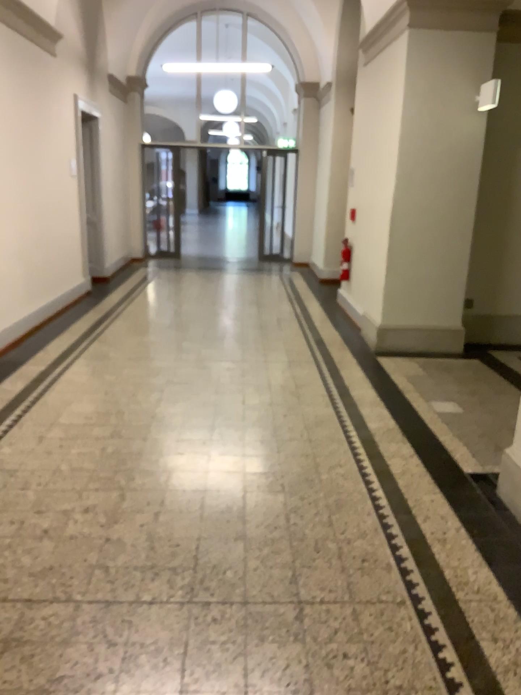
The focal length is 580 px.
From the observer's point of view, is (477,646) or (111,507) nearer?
(477,646)

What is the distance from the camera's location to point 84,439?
3.47 meters

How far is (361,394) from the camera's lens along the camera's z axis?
4355mm

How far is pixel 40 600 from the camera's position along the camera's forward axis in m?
2.16

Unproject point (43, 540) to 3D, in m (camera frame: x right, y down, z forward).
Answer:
(-0.93, 0.86, 2.51)

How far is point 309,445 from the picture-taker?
3502 mm

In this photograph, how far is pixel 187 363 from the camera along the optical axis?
194 inches

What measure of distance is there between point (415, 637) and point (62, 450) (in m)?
2.15

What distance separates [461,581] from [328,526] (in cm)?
62

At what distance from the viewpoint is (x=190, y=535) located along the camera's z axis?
8.46ft

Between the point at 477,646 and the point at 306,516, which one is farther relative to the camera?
the point at 306,516

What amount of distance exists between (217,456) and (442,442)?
4.51ft

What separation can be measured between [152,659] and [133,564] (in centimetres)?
51

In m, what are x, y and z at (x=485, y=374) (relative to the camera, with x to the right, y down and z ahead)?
(1.93, 0.30, 4.97)

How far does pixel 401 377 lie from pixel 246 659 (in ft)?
10.5

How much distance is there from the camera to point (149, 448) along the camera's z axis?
340cm

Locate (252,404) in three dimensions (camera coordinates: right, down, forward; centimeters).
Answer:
(-5, 46, 411)

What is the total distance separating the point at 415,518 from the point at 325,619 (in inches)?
32.5

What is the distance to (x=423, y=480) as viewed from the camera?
3109 mm

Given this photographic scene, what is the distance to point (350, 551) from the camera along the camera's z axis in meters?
2.50
